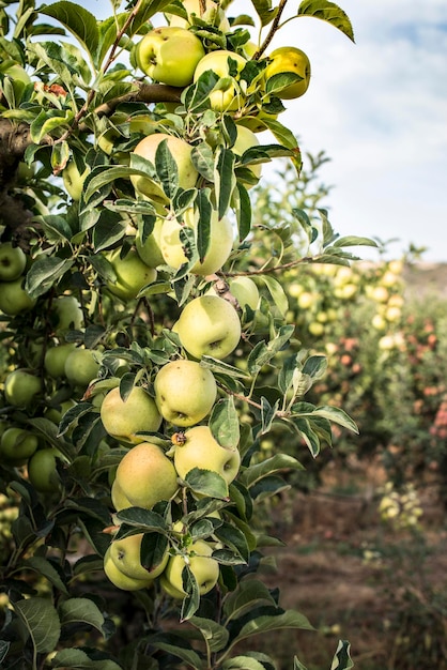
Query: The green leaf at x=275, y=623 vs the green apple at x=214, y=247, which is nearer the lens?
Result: the green apple
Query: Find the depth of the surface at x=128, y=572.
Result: approx. 107.0 cm
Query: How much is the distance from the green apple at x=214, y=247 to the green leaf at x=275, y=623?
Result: approx. 48.9 cm
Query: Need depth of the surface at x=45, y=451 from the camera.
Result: approx. 134.4 cm
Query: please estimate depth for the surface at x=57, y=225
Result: approx. 116.1 cm
